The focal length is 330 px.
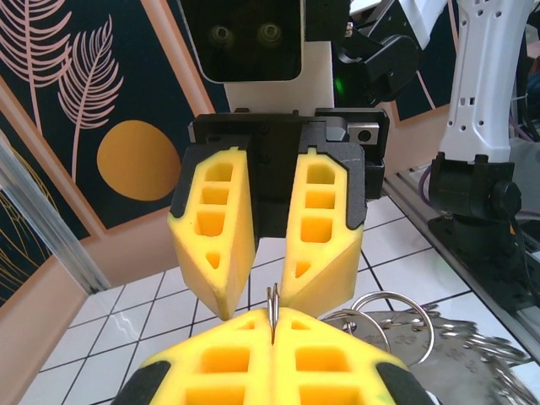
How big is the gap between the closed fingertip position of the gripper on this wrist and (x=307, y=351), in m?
0.023

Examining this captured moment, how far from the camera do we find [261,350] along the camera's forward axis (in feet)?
0.227

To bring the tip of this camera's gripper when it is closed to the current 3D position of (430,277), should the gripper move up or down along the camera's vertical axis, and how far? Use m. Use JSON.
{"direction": "down", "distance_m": 0.065}

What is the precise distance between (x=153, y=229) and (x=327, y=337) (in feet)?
2.498

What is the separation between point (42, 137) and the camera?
683 millimetres

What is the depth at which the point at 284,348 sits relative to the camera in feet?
0.229

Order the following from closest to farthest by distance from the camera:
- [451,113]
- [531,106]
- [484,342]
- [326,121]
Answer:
[326,121] → [484,342] → [451,113] → [531,106]

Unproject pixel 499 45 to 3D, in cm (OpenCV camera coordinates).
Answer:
(23.6, -16.2, 33.7)

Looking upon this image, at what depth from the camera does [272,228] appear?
0.181m

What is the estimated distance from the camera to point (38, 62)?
2.043ft

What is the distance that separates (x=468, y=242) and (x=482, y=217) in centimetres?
6.4

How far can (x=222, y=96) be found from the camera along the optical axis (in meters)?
0.667

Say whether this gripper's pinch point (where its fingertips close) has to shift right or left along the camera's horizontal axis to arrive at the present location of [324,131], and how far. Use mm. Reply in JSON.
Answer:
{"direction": "right", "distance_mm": 22}

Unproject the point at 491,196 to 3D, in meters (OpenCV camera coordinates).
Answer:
(0.247, -0.009, 0.366)

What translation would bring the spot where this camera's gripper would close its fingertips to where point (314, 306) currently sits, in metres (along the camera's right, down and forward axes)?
(0.014, -0.001, 0.015)

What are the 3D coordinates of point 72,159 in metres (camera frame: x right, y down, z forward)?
(-0.417, -0.095, 0.706)

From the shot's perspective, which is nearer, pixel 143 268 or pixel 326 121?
pixel 326 121

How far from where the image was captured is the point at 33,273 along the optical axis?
690mm

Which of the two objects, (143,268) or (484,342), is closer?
(484,342)

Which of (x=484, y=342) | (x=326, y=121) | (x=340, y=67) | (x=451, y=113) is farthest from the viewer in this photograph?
(x=451, y=113)

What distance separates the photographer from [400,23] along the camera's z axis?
251 mm

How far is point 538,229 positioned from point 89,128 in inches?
31.38

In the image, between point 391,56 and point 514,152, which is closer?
point 391,56

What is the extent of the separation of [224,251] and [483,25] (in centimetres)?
38.7

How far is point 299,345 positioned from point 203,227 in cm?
6.4

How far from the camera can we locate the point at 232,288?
11.2 centimetres

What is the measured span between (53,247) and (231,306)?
0.806m
